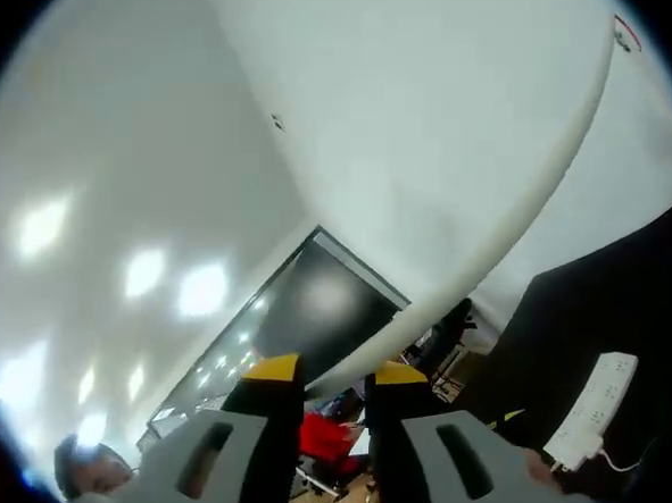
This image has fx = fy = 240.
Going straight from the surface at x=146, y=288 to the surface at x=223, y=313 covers 1.32 m.
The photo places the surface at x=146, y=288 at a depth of 1.48 m.
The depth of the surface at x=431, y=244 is 1.24 m.
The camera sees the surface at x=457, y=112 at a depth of 0.50 m.
